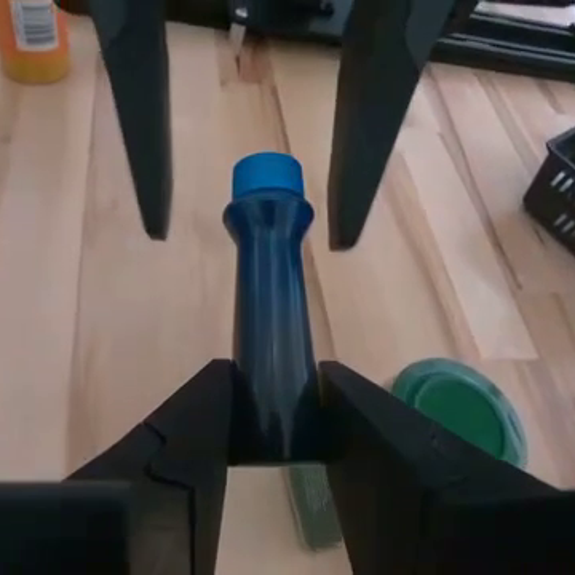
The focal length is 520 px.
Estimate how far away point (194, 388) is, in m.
0.089
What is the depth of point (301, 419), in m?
0.095
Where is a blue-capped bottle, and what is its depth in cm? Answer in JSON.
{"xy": [269, 213], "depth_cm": 10.9}
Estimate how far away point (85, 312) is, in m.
0.267
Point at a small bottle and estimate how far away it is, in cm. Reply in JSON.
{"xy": [32, 34], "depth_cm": 32.3}
